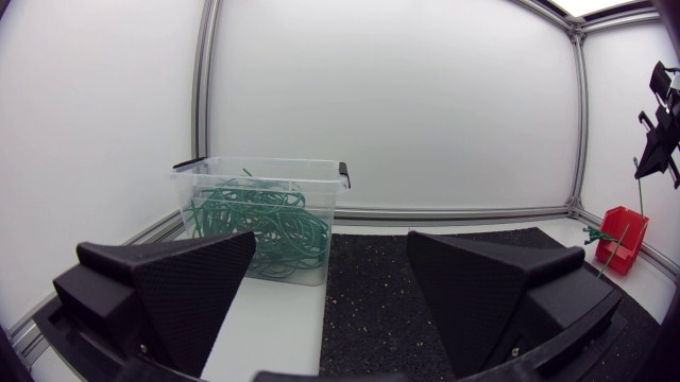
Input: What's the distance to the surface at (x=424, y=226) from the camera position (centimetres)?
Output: 59.3 cm
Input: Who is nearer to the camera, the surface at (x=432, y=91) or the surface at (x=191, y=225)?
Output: The surface at (x=191, y=225)
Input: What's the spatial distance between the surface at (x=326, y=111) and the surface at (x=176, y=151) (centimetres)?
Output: 40.0 cm
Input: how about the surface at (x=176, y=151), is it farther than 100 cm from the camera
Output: Nope
